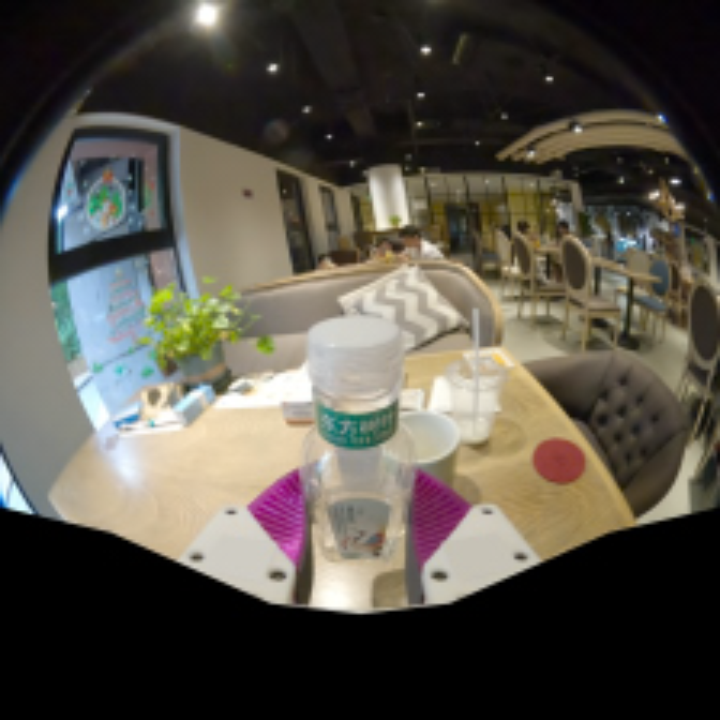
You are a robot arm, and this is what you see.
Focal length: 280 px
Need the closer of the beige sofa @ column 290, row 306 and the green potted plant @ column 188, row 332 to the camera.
The green potted plant
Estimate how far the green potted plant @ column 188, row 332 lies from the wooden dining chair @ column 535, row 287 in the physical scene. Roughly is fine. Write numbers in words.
Two hundred eighty-eight centimetres
